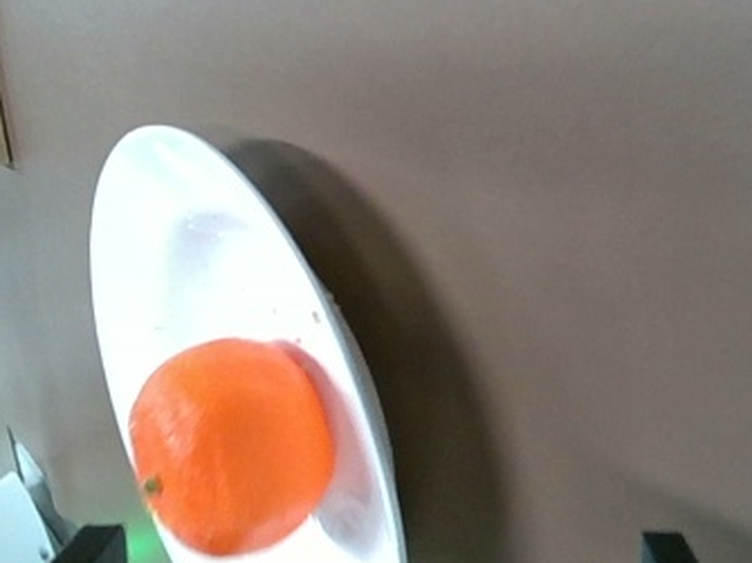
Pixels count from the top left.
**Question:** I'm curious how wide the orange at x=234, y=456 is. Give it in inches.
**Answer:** 2.5 inches

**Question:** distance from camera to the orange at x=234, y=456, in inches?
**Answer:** 10.6 inches

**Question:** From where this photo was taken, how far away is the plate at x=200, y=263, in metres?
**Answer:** 0.329 metres

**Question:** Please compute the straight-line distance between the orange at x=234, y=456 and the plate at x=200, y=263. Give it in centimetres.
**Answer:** 8.7 centimetres

